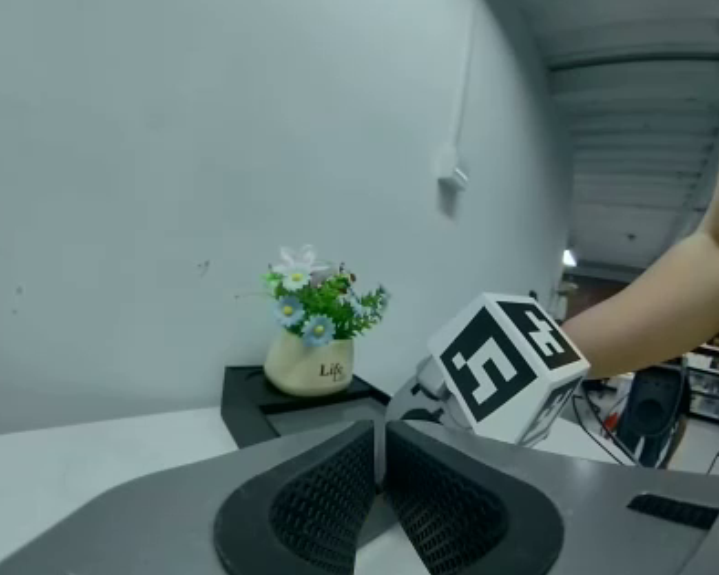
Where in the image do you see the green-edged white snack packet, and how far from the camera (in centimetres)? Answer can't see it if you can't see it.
can't see it

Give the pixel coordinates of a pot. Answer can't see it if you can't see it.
column 316, row 353

